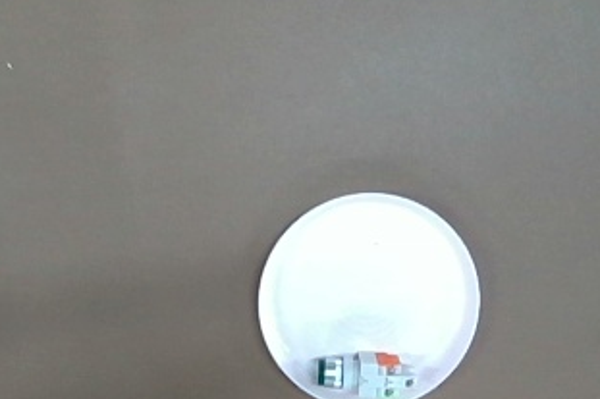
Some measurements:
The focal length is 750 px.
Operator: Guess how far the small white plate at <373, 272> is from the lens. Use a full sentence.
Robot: The camera sees the small white plate at <373, 272> at a depth of 63 cm.
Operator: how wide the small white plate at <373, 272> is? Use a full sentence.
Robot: The width of the small white plate at <373, 272> is 19 cm.
